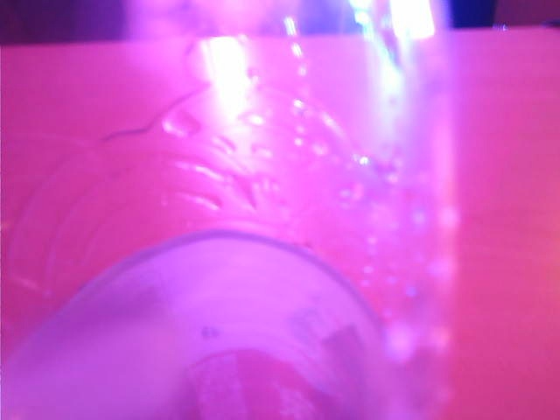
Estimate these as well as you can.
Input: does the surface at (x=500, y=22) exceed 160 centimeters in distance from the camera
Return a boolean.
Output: false
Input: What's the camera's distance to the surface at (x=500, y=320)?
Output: about 21.6 centimeters
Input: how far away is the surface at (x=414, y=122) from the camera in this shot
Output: about 39.0 centimeters
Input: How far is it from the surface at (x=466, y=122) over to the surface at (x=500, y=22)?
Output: about 83.4 centimeters
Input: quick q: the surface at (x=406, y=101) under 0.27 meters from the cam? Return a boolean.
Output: false
